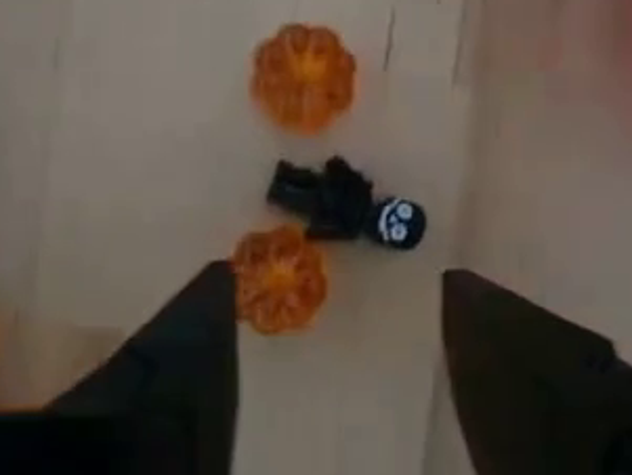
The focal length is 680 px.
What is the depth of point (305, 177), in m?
0.151
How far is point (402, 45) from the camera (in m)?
0.160
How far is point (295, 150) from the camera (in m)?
0.157
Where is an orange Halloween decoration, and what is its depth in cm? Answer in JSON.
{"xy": [303, 78], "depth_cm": 15.5}
